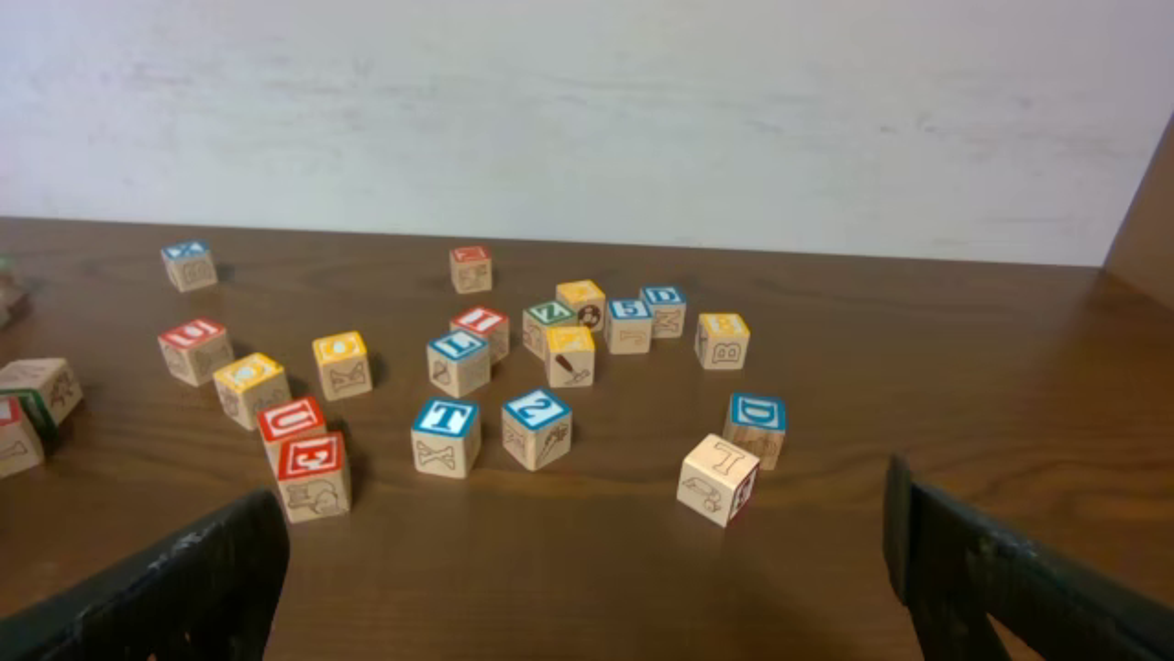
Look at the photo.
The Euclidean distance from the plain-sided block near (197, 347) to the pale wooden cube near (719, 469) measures 33 cm.
